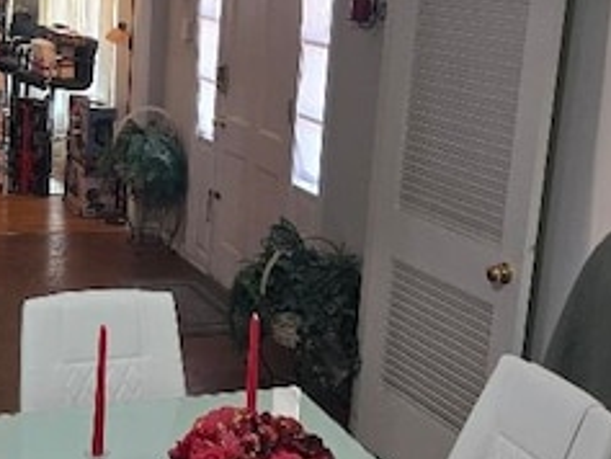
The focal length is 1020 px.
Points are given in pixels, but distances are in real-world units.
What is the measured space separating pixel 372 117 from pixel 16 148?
3909 mm

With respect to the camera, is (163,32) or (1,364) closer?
(1,364)

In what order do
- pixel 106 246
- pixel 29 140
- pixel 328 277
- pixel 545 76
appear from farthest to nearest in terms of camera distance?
pixel 29 140
pixel 106 246
pixel 328 277
pixel 545 76

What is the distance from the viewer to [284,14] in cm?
468

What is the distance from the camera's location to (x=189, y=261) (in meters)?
5.81

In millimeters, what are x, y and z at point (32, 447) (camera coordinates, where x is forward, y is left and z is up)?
(1931, 524, -419)

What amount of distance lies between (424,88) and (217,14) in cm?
233

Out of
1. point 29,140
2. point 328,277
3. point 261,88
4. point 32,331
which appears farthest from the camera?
point 29,140

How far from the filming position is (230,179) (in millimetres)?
5297

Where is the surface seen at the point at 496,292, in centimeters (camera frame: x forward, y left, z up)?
(311, -55, -18)

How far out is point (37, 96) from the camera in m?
7.57

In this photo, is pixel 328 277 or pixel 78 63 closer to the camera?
pixel 328 277

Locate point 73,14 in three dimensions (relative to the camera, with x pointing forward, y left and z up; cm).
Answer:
(859, 199, 186)

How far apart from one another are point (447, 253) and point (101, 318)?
4.28ft

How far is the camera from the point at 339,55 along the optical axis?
4.17 m

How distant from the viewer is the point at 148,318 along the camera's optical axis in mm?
2411

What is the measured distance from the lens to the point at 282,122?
15.7 ft

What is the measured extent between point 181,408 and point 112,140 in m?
4.45

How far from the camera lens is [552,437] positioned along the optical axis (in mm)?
1957

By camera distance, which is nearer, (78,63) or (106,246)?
(106,246)

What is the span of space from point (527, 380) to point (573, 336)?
582 mm

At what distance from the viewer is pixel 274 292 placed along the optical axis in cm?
387

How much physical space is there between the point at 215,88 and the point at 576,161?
2.76 m
